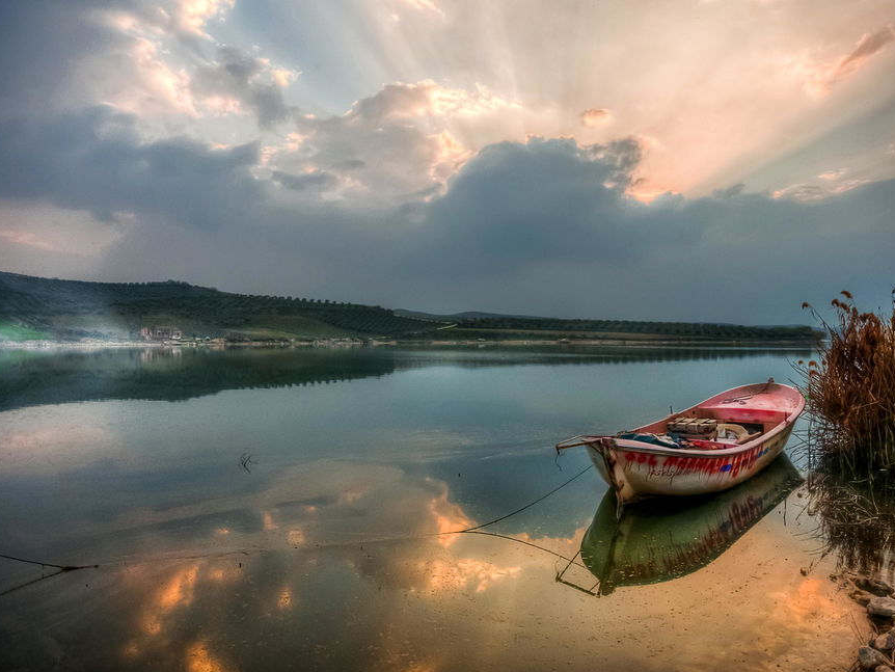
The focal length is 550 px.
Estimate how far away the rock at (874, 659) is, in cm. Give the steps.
Edge pixels: (857, 657), (887, 657)
Physical size ≈ 24.2 cm
Size in the image = 887 - 857 = 30 px
Depth = focal length · physical size / size in the image = 550 · 24.2 / 30 = 443.7 cm
